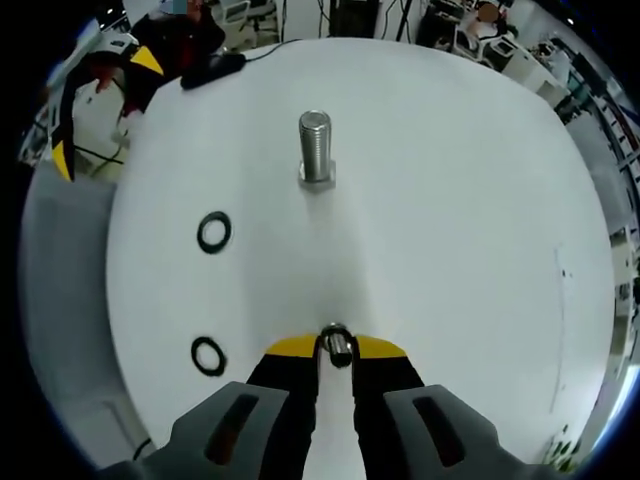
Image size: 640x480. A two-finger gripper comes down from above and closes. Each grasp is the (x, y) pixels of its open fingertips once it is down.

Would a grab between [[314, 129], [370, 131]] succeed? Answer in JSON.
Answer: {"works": false, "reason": "slips"}

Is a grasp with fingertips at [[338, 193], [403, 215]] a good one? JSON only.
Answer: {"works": false, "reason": "misses"}

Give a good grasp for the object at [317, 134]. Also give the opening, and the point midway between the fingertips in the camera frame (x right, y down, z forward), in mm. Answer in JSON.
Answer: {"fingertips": [[286, 151], [346, 148]], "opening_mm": 41, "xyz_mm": [-7, -65, 135]}

